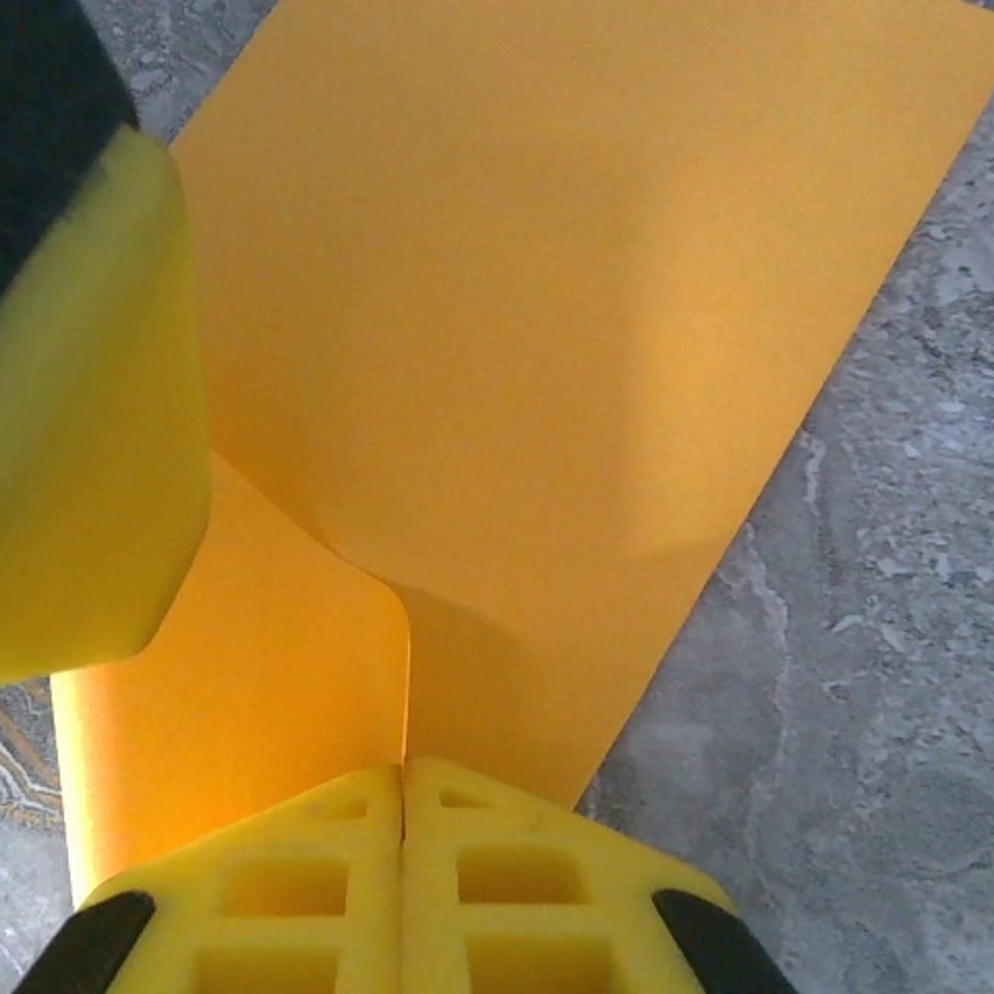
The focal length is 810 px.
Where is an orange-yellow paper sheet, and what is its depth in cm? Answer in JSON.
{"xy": [545, 259], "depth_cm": 11.1}
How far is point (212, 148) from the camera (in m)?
0.123
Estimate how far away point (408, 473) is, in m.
0.106
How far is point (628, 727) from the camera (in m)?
0.096
